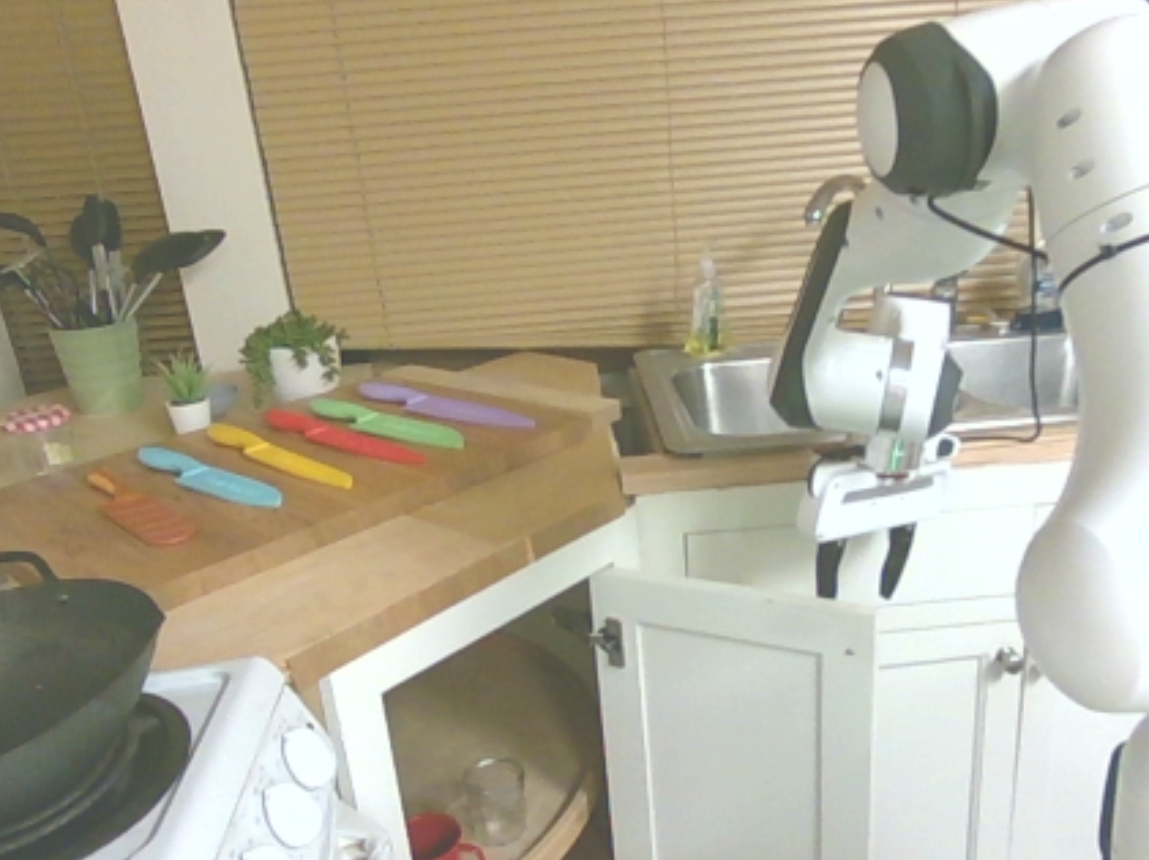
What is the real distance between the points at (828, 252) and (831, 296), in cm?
4.4
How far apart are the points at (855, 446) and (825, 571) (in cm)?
14.5
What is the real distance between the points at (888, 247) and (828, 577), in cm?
43.5
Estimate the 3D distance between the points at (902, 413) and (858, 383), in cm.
4.9
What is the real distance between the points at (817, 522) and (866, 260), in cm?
32.7
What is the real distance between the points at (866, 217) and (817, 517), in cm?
35.3
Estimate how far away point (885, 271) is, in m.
0.863
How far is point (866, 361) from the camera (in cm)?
99.9
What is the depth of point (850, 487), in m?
1.118
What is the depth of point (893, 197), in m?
0.805
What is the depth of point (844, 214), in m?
0.876
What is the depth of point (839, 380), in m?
1.000
